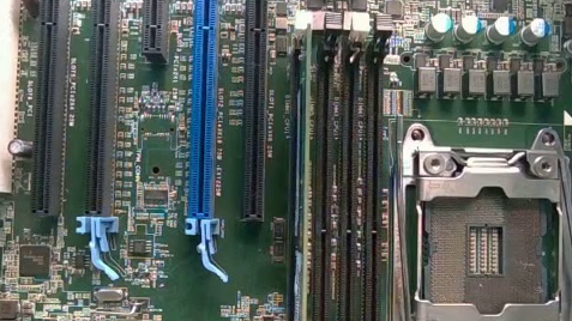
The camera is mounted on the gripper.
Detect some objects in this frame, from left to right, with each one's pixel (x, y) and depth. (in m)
1. cylindrical capacitor: [439, 25], 0.193 m
2. cylindrical capacitor: [469, 25], 0.193 m

